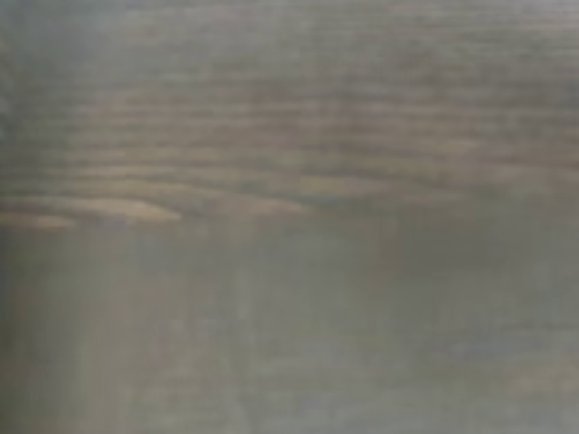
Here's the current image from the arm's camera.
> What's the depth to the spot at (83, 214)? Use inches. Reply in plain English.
The distance between the lens and the spot at (83, 214) is 20.0in.
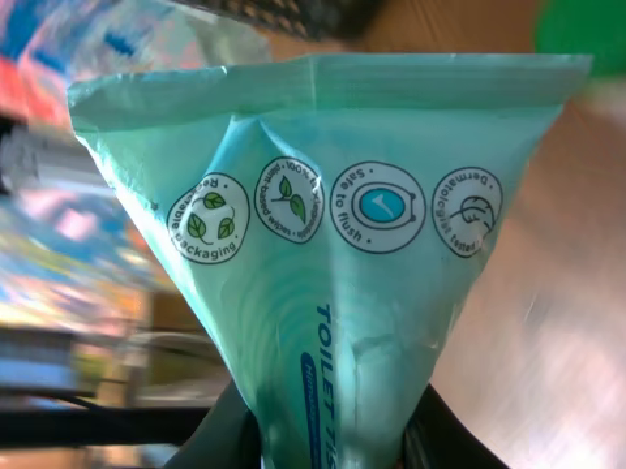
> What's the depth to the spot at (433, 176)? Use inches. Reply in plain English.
The distance between the lens and the spot at (433, 176) is 2.6in.
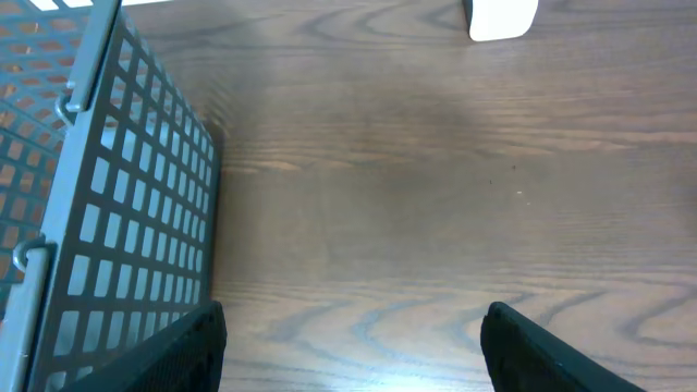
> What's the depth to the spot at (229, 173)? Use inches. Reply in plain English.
The distance between the lens and the spot at (229, 173) is 19.9in.
